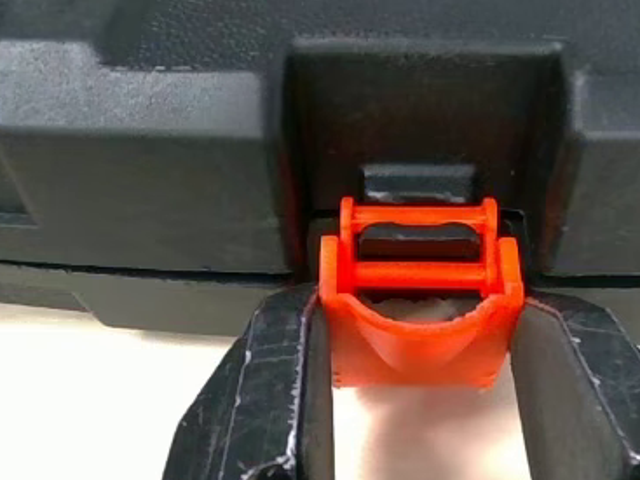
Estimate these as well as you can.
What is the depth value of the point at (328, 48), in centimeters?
9.0cm.
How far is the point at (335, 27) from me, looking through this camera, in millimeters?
92mm.
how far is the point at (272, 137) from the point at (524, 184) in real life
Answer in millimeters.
38mm.
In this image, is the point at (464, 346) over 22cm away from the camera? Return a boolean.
False
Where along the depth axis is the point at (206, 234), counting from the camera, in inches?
3.9in.
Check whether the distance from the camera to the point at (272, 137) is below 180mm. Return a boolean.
True
